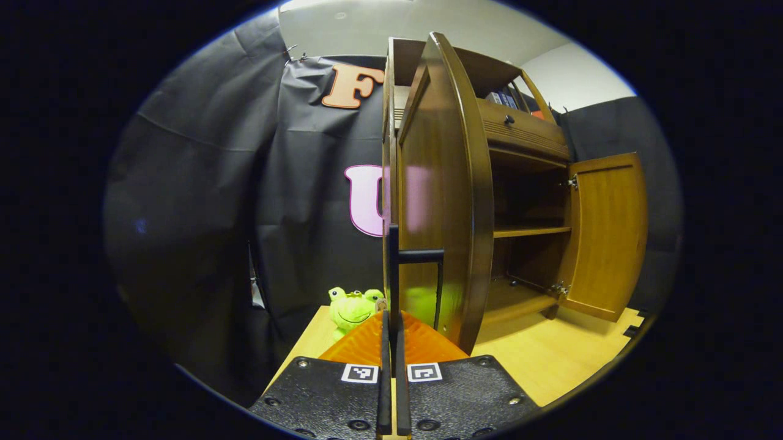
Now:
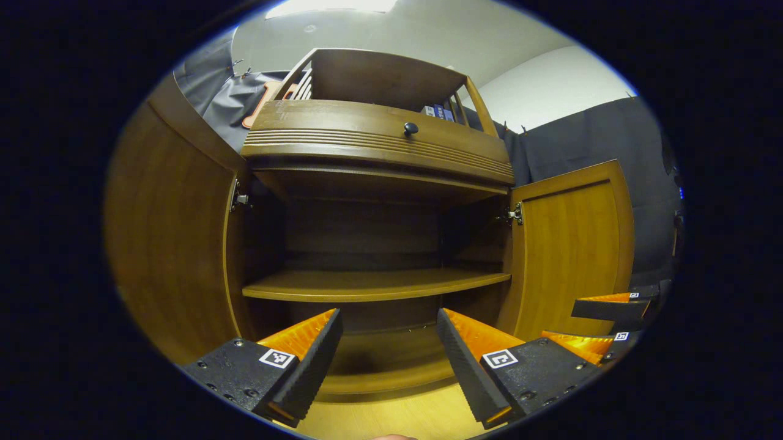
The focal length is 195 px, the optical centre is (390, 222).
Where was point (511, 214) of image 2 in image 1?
[570, 182]
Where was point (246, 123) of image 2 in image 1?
[326, 102]
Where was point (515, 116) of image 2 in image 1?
[553, 97]
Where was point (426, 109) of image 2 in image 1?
[492, 95]
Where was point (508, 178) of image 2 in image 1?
[567, 156]
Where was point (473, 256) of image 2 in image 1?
[541, 215]
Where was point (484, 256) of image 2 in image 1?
[550, 215]
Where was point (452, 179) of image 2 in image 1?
[535, 156]
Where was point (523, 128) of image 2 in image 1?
[565, 109]
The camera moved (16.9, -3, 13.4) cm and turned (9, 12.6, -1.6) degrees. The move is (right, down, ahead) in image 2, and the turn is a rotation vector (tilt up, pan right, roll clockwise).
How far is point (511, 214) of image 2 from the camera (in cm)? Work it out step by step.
In image 1: (570, 182)
Lens distortion: too large to triangulate
Estimated depth ≈ 36.1 cm
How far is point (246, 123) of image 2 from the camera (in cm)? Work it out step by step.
In image 1: (326, 102)
Lens distortion: too large to triangulate
Estimated depth ≈ 49.4 cm
